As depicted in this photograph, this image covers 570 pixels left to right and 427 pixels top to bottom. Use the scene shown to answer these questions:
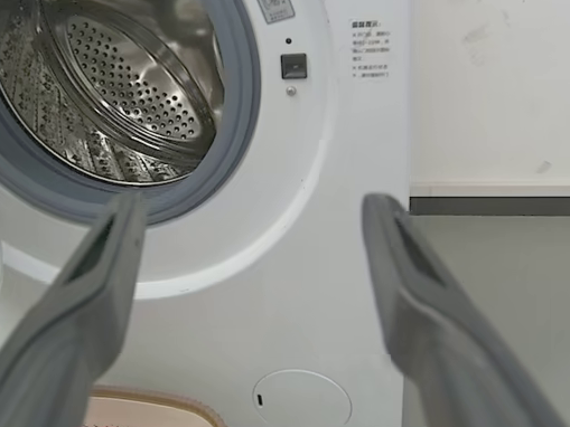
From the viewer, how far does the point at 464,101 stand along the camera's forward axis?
1050mm

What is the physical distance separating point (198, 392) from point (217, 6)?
44.8 centimetres

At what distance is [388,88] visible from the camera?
0.454 metres

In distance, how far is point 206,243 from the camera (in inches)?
22.75

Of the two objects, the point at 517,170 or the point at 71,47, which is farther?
the point at 517,170

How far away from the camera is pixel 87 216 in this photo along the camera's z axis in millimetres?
574

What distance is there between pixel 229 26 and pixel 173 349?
0.372m

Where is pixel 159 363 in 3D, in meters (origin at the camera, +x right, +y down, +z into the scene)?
(-0.150, 0.177, 0.655)

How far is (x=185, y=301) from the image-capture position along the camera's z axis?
0.600m

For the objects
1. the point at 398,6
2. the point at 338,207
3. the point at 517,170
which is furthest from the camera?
the point at 517,170

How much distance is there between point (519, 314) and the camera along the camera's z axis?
0.901 m

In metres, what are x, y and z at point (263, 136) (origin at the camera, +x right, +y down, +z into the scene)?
(-0.022, -0.072, 0.514)

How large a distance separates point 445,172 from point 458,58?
0.231 m

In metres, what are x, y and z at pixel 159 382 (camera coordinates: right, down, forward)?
(-0.154, 0.204, 0.671)

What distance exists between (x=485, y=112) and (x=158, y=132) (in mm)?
608

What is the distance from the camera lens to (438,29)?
0.993m

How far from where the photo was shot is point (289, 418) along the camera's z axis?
670 mm

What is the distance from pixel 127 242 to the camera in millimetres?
99

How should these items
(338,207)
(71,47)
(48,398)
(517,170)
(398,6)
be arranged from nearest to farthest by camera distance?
(48,398)
(398,6)
(338,207)
(71,47)
(517,170)

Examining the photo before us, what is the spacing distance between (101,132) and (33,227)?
13.75 inches

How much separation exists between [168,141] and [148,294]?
0.413m

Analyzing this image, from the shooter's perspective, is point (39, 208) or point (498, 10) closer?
point (39, 208)

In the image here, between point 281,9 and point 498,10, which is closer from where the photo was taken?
point 281,9
